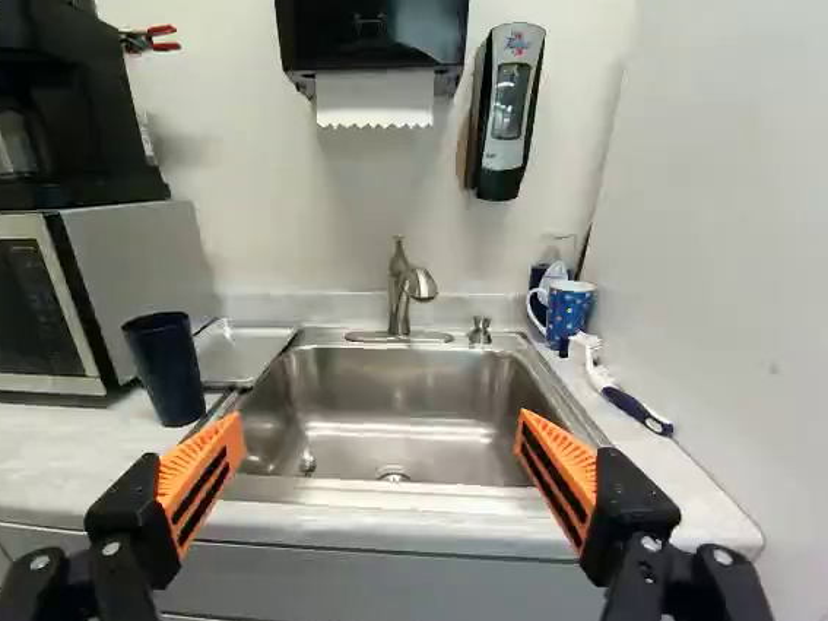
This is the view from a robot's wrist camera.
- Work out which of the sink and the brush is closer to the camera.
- the brush
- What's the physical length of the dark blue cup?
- 186 mm
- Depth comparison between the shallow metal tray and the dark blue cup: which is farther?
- the shallow metal tray
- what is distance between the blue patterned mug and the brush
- 239 mm
